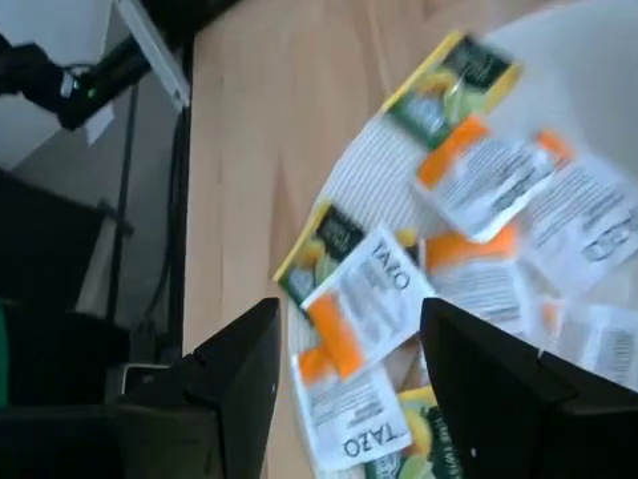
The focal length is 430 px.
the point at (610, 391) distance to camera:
0.061 metres
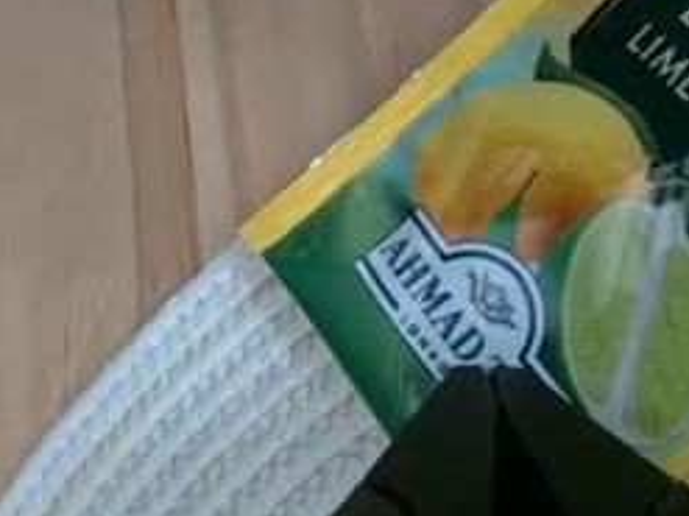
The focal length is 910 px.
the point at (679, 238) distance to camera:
0.096 metres
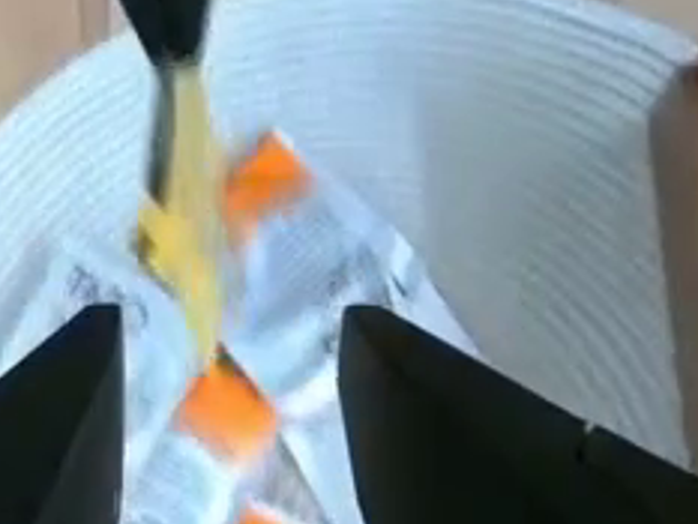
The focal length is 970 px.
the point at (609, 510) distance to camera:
0.067 metres
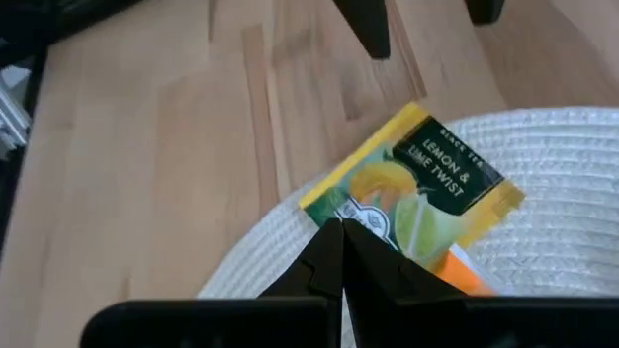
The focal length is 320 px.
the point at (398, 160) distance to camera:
0.147 metres
